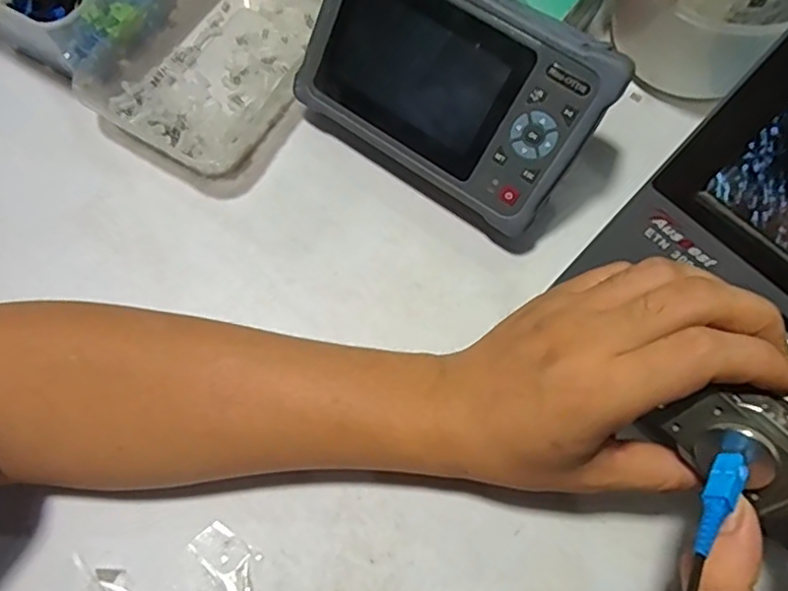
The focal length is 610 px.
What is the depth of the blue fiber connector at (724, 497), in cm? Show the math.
Edges: (740, 447), (699, 559)
Physical size ≈ 4.3 cm
Size in pixels = sqrt((740 - 699)^2 + (559 - 447)^2) = 119 px
Depth = focal length * physical size / size in pixels = 610 * 4.3 / 119 = 22.0 cm
